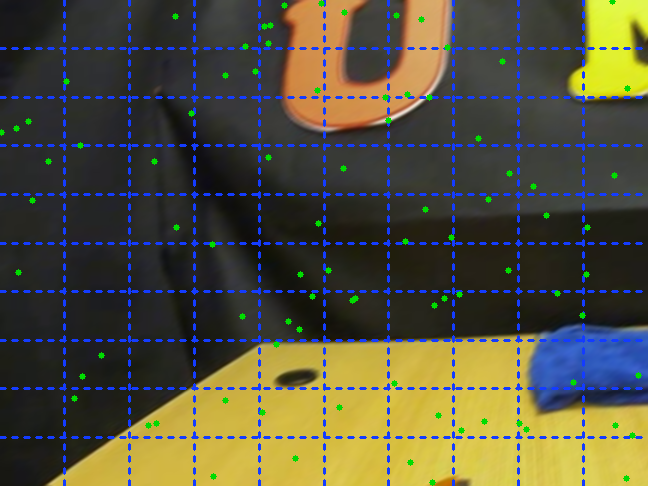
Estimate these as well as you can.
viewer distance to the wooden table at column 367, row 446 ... 381 mm
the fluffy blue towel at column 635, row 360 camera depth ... 370 mm
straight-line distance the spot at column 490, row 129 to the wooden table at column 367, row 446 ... 448 mm
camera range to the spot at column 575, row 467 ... 277 mm
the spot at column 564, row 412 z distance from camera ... 362 mm
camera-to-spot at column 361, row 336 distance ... 718 mm
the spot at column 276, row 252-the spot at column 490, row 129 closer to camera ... the spot at column 490, row 129
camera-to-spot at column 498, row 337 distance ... 600 mm
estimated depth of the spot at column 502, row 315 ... 603 mm
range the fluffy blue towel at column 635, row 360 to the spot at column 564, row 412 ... 90 mm
